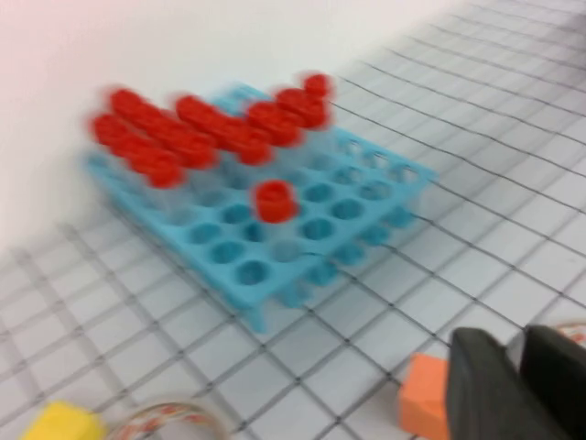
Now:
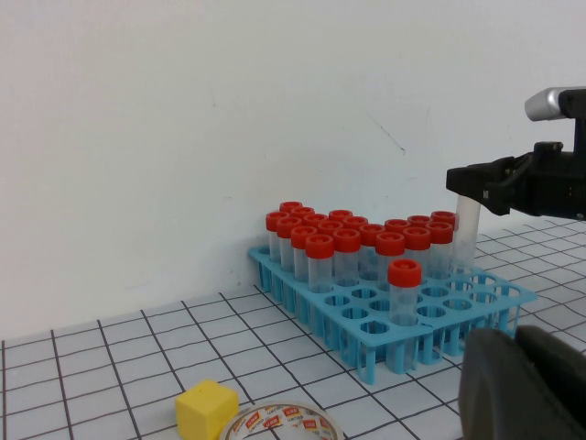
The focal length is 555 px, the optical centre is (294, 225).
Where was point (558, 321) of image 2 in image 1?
[463, 186]
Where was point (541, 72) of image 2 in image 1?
out of view
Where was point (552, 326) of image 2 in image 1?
[456, 195]
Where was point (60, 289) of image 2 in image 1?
out of view
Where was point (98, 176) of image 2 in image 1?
out of view
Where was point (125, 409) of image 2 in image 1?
out of view
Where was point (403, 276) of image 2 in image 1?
[272, 210]
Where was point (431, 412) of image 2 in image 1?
[333, 359]
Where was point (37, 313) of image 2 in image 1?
out of view
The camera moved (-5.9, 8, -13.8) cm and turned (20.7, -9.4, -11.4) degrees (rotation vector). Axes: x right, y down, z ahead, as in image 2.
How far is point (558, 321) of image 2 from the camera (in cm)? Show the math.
Match in image 1: (463, 186)
Lens distortion: small
With the camera's turn undone = (463, 186) rotated by (-20.7, 9.4, 11.4) degrees = (565, 445)
Parallax in y = 445 - 321 = 124 px
Pixels from centre = 445 - 225 = 220 px
Depth = (focal length * move down - pixels from centre * move ahead) / parallax = (555 * 8 - 220 * (-13.8)) / 124 = (4440 - (-3036)) / 124 = 7476 / 124 = 60.3 cm
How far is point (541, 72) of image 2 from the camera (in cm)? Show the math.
Match in image 1: out of view, so can't triangulate
Depth ≈ 82.0 cm
